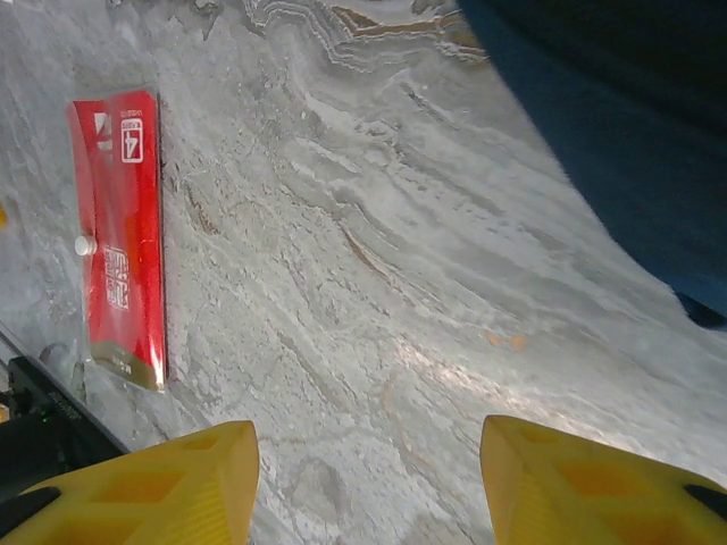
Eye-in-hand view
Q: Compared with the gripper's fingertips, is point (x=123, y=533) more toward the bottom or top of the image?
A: Point (x=123, y=533) is nearer the bottom of the image than the gripper's fingertips.
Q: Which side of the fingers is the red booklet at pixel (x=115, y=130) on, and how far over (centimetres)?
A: Approximately 13.7 cm to the left.
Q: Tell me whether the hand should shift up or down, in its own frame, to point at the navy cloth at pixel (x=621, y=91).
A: Shift up.
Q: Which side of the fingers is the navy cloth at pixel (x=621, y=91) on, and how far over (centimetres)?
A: Approximately 6.5 cm to the right.
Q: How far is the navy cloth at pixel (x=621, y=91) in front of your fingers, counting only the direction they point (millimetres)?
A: Close to 52 mm.
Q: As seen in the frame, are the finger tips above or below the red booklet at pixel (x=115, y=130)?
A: In the frame, the finger tips are below the red booklet at pixel (x=115, y=130).
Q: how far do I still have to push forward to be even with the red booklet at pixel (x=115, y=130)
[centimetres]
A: 18.2 cm forward.
